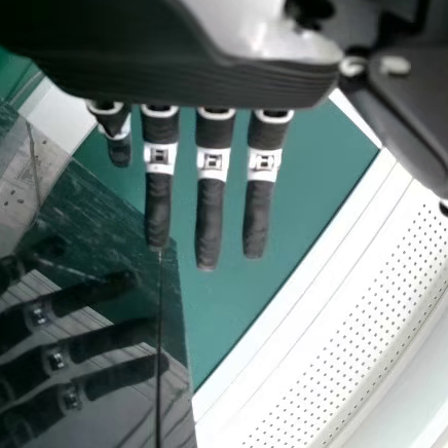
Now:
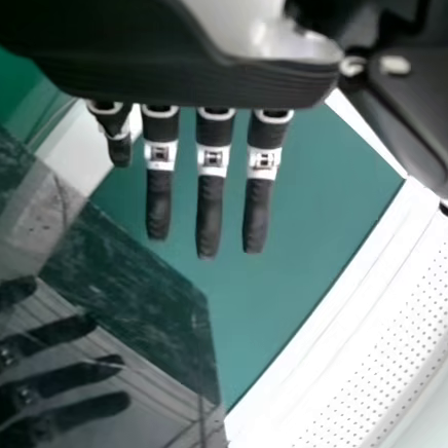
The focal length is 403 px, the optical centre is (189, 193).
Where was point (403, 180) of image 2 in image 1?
[378, 150]
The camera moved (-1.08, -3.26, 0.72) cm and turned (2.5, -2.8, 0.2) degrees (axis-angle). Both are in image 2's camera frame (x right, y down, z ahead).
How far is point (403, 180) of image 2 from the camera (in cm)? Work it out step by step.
Same point in image 1: (378, 150)
Lens distortion: too large to triangulate
Depth by eye ≈ 75.5 cm
